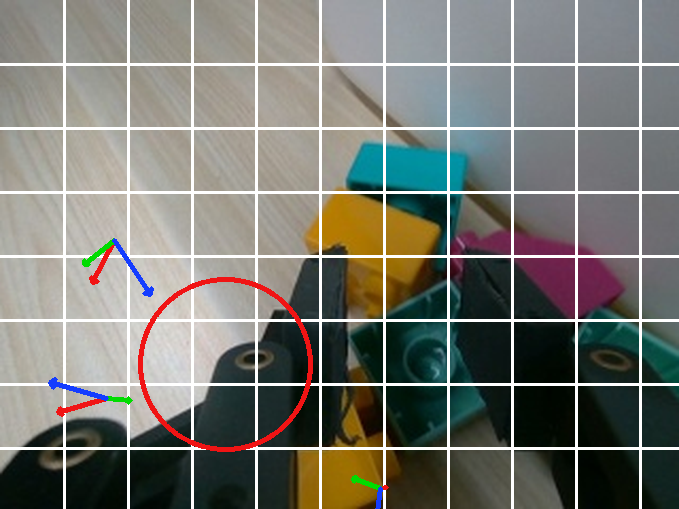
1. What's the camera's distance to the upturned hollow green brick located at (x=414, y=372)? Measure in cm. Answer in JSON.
{"result_cm": 11.7}
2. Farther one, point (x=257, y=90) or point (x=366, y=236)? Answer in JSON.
{"result": "point (x=257, y=90)"}
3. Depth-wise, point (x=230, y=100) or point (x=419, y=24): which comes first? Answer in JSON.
{"result": "point (x=419, y=24)"}
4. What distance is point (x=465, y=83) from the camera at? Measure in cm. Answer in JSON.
{"result_cm": 12.0}
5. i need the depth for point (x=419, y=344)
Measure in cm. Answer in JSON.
{"result_cm": 11.8}
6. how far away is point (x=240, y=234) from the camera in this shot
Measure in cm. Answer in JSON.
{"result_cm": 16.4}
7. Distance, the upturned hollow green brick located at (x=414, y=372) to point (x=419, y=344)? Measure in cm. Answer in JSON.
{"result_cm": 0.7}
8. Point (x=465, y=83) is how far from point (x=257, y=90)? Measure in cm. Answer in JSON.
{"result_cm": 10.8}
